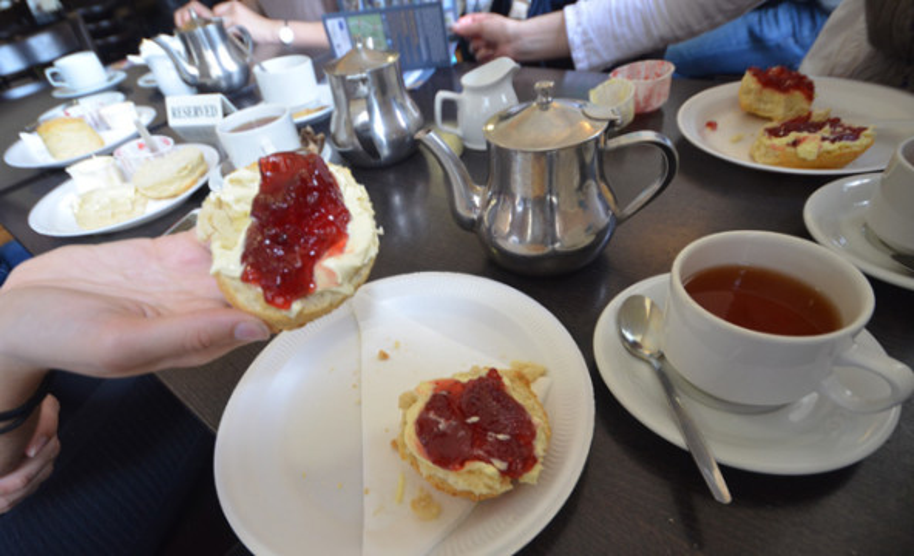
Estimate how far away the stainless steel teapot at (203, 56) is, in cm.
78.4
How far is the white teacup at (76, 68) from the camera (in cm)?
94.3
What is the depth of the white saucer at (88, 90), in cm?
96.1
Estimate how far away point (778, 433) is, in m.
0.254
